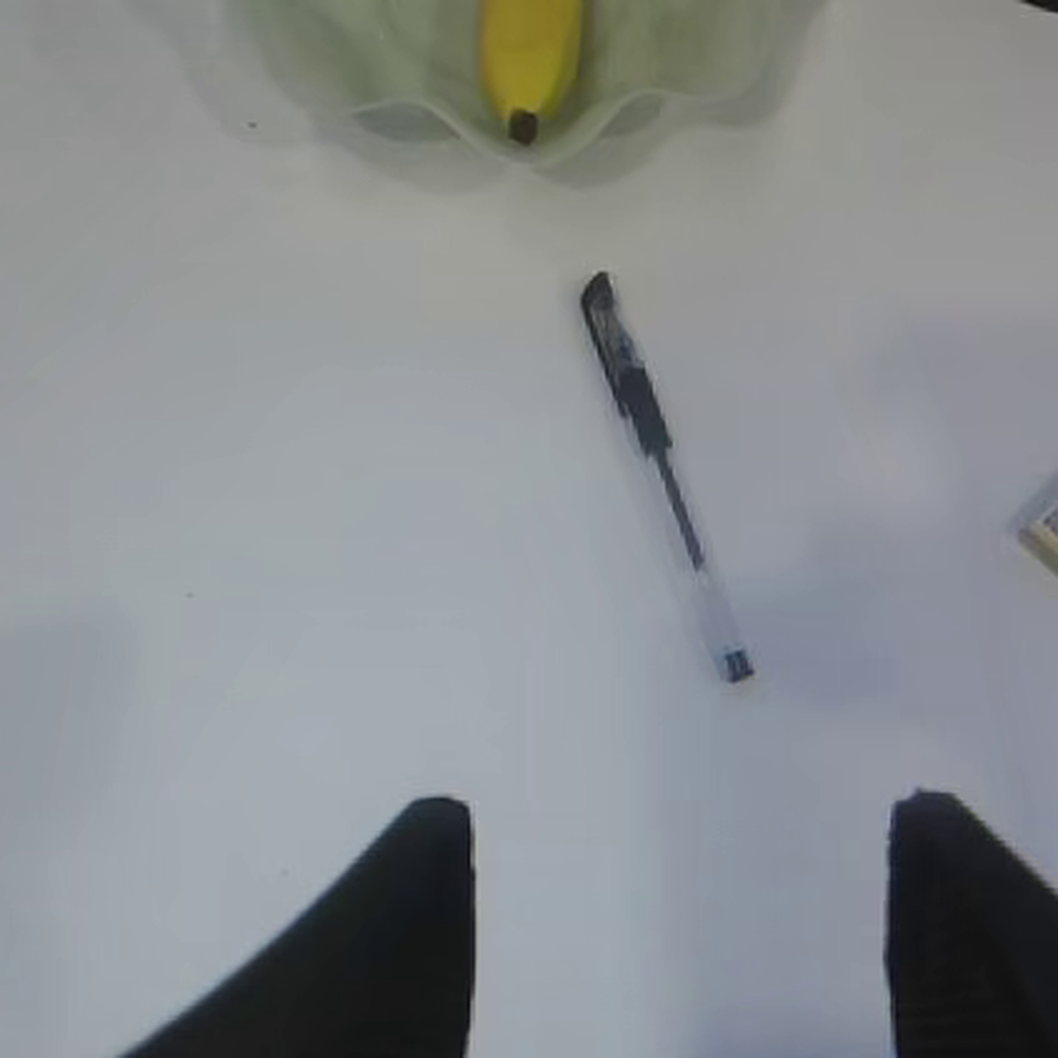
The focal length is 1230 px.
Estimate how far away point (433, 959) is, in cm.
10.1
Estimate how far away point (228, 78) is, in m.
0.444
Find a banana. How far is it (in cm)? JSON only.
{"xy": [523, 88], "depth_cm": 40.7}
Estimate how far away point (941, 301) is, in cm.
45.4
